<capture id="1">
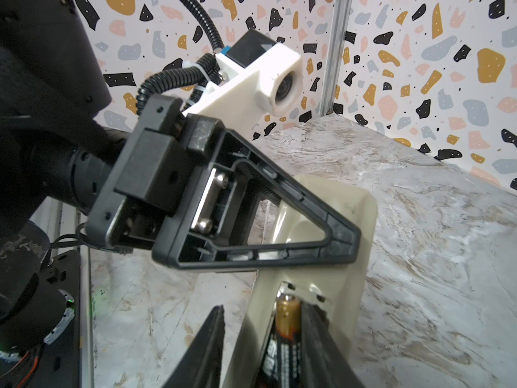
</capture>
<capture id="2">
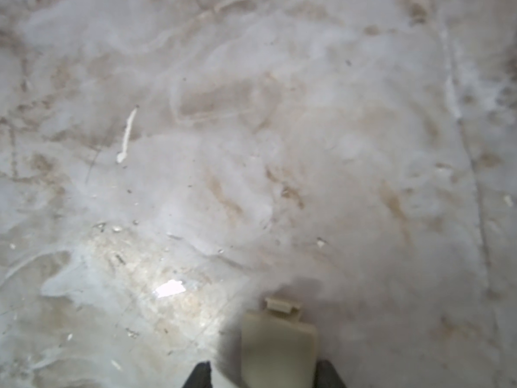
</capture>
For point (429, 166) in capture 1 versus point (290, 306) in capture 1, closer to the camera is point (290, 306) in capture 1.
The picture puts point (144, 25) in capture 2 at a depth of 99 mm.
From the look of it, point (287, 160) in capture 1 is 522 mm from the camera.
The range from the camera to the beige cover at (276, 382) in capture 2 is 90 mm.
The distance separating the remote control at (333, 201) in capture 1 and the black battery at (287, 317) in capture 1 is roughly 54 mm.
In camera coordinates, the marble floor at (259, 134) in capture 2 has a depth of 93 mm.
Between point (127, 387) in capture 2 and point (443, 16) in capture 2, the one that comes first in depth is point (443, 16) in capture 2.
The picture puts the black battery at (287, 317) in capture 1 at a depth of 90 mm.
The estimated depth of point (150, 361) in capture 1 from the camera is 242 mm.
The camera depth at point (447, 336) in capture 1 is 248 mm.
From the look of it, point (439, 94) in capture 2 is 83 mm from the camera.
